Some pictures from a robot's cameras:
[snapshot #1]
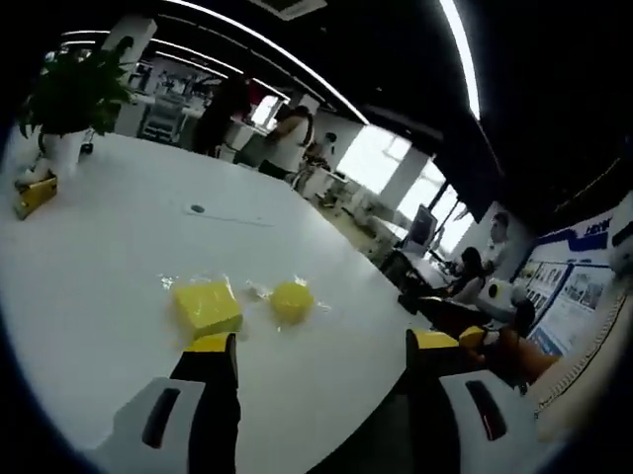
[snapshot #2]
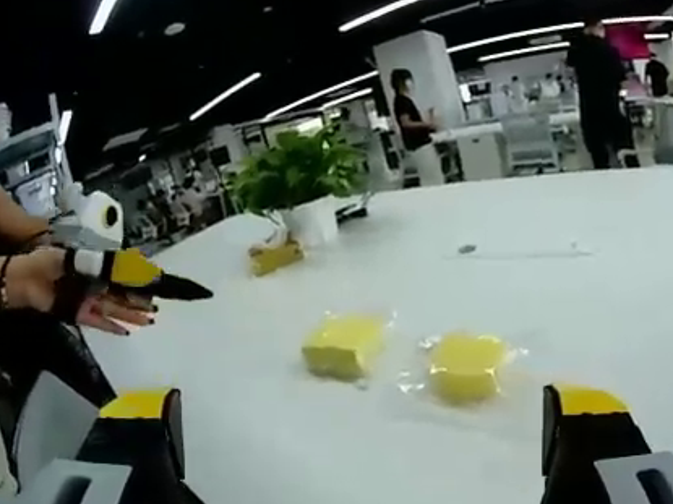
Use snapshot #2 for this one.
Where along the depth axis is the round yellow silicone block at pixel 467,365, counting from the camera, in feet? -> 1.0
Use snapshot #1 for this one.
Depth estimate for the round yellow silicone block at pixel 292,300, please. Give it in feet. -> 1.2
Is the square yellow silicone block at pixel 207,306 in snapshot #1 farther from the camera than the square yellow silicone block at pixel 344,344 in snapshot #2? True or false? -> false
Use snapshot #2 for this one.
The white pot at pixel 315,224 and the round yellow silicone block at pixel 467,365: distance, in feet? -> 2.2
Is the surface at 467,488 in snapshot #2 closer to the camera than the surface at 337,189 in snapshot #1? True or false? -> true
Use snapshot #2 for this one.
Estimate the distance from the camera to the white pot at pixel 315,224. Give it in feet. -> 3.0
